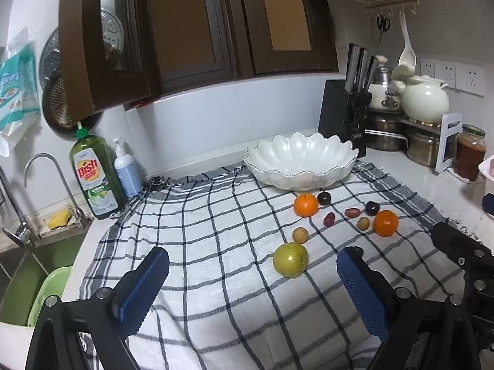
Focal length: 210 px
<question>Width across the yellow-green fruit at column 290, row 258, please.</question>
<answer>Around 4.7 centimetres.</answer>
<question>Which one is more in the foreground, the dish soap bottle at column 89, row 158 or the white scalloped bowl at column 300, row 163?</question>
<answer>The dish soap bottle.</answer>
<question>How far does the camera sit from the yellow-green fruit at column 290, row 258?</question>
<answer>Around 26.1 centimetres.</answer>
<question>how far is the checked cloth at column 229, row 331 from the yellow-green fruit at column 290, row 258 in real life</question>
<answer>Around 12.1 centimetres.</answer>
